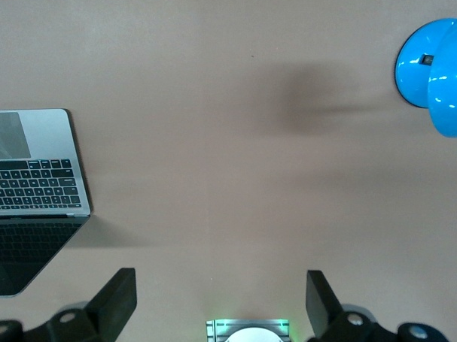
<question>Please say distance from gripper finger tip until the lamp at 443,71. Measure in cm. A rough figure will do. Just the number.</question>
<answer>26</answer>
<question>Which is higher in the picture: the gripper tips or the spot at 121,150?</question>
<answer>the spot at 121,150</answer>
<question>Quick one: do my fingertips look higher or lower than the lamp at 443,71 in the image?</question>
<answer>lower</answer>
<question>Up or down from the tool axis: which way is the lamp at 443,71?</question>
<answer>up</answer>
